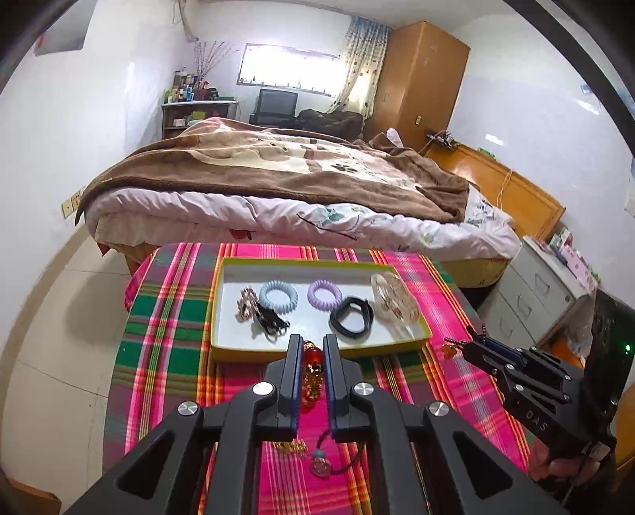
**Question:** Compared with the point at 173,334, is the point at 417,165 farther from the camera?
**Answer:** yep

**Question:** At what distance from the camera does the point at 174,337 appear?
**Answer:** ~246 mm

**Question:** Please estimate how far the point at 173,334 lies from the point at 350,478.
**Answer:** ~255 mm

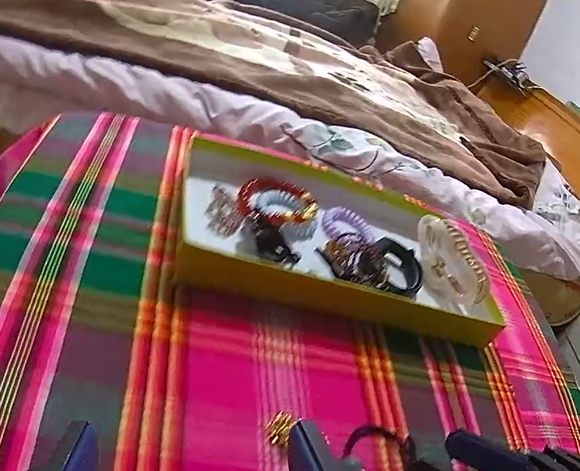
**Question:** Compared with the point at 16,3, is the point at 497,461 farther from the camera?
**Answer:** nope

**Question:** At what distance from the camera does the point at 370,192 appear?
**Answer:** ~414 mm

**Question:** Please estimate how far the point at 156,145 lies from the point at 431,290.
**Answer:** ~284 mm

